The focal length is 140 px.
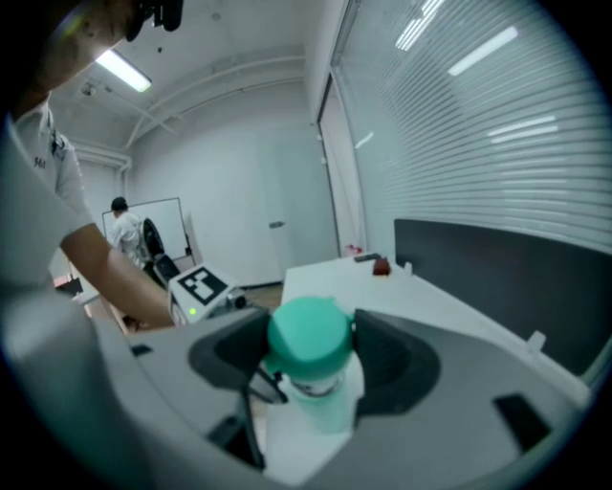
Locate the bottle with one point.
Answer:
(324, 407)

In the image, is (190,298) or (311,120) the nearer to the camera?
(190,298)

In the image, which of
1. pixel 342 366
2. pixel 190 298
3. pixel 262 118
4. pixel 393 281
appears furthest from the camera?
pixel 262 118

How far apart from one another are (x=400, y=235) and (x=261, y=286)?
2.320 metres

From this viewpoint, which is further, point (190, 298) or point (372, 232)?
point (372, 232)

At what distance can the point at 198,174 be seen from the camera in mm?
2001

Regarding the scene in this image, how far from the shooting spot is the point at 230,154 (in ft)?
6.527

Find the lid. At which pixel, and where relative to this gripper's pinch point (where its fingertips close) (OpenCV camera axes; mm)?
(308,336), offset (8, 6, -27)

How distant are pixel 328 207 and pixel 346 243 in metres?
0.812

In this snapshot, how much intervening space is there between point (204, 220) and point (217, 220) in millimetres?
271

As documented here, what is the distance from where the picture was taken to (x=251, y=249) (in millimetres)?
2282

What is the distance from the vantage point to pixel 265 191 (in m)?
1.887

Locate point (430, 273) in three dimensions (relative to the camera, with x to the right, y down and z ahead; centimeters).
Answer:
(48.3, 12.2, 45.3)

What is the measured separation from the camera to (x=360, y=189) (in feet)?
3.213

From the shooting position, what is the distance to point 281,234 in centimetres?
200.1

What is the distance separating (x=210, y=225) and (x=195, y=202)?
1.677 feet

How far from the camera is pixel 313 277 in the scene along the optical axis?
0.773 metres

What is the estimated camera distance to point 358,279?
2.135ft

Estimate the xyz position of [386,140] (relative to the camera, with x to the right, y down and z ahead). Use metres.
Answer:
(0.400, -0.513, 0.578)
